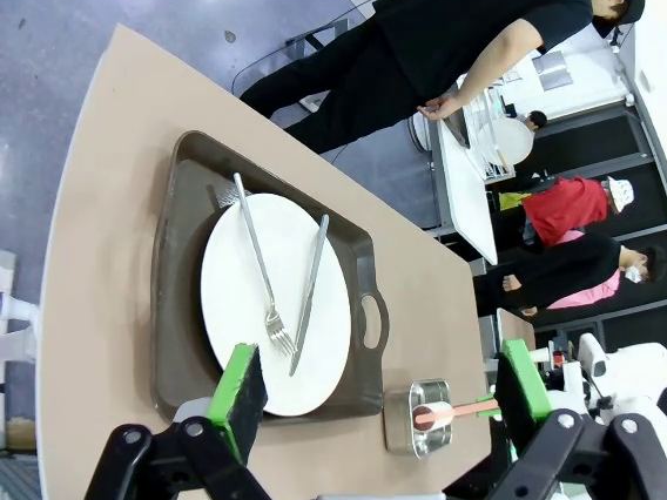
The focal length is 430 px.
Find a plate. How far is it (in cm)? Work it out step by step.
Position in the image: (253, 299)
Edges: (251, 195), (299, 414)
Size in pixels = sqrt((299 - 251)^2 + (414 - 195)^2) = 224 px
Physical size: about 25.2 cm
Distance from the camera = focal length * physical size / size in pixels = 430 * 25.2 / 224 = 48.4 cm
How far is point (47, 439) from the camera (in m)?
0.218
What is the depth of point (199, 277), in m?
0.398
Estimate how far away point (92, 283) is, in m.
0.293
